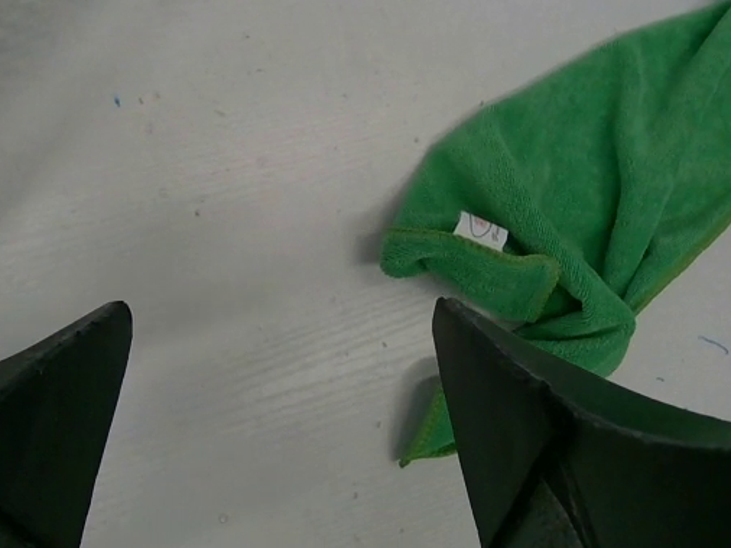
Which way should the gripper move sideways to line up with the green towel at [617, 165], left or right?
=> right
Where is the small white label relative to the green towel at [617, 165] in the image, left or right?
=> left
